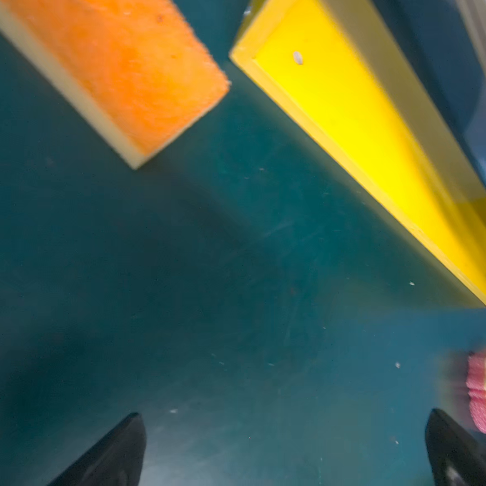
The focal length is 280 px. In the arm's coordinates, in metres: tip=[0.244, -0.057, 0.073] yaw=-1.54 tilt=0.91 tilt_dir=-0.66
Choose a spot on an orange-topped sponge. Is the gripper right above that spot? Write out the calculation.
Orange-topped sponge: pixel (108, 40)
Where the gripper would land: (199, 391)
Error right in the picture ≈ -0.057 m
Error up in the picture ≈ 0.143 m
Picture right, in the arm's axes = (cos(yaw), sin(yaw)) = (cos(-1.54), sin(-1.54)) = (0.031, -1.000)
Picture up, in the arm's axes = (-sin(yaw), cos(yaw)) = (1.000, 0.031)
Move = error right × picture right + error up × picture up = -0.057 × (0.031, -1.000) + 0.143 × (1.000, 0.031) = (0.141, 0.061) m
New position = tip + move = (0.244, -0.057) + (0.141, 0.061) = (0.385, 0.004) m
Length of the move = √(0.141² + 0.061²) = 0.154 m
Lined up (within 0.02 m)? 0.154 ≥ 0.02, so no
